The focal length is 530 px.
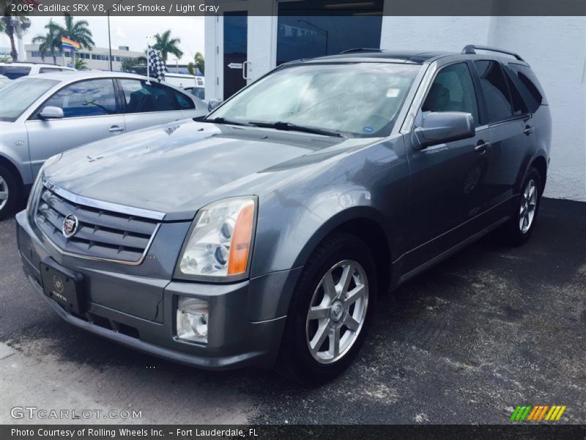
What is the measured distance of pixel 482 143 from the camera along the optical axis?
379cm

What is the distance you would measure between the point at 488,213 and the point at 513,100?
1.09m

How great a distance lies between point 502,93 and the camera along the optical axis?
14.4ft

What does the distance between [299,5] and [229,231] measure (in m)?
8.24

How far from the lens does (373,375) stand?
2805 millimetres

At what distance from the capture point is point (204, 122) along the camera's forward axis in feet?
12.4

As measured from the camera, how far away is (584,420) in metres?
2.50

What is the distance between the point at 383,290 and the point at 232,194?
4.12 feet

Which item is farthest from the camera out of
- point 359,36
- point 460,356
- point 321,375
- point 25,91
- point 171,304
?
point 359,36

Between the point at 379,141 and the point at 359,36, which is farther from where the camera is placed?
the point at 359,36

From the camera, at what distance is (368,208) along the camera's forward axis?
107 inches

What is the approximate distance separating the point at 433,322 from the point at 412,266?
19.0 inches

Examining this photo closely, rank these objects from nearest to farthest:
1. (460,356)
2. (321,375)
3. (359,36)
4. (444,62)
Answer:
1. (321,375)
2. (460,356)
3. (444,62)
4. (359,36)

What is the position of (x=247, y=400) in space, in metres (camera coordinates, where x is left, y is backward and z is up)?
(0.22, -2.55, -0.87)

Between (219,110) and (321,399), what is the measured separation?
2.34 m

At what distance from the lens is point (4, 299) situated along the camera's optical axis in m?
3.51

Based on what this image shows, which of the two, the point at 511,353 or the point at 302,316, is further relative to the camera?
the point at 511,353

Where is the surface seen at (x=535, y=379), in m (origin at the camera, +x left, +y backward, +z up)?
(-1.29, -2.83, -0.85)

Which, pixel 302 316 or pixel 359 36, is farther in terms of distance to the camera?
pixel 359 36

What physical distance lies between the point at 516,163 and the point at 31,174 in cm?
468

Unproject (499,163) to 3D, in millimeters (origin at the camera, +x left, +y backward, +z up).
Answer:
(-1598, -4105, 433)

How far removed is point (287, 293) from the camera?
2.28 metres

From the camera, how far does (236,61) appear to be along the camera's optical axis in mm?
10484
